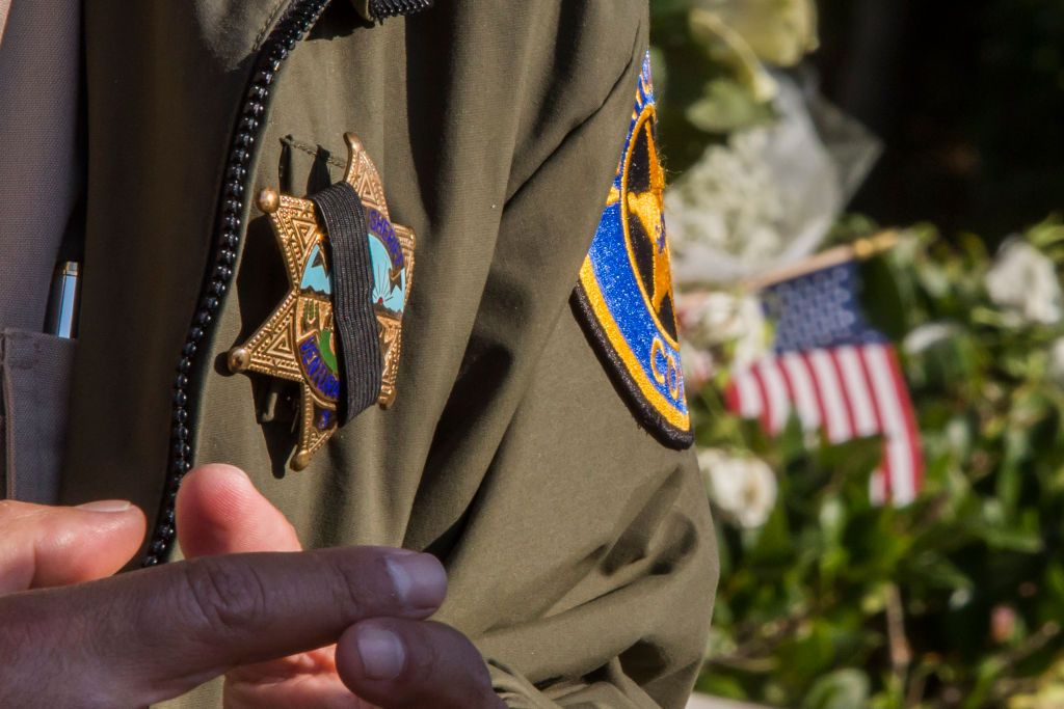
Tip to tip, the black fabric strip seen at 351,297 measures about 4.6cm.
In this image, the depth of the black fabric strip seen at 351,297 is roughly 37.7cm.
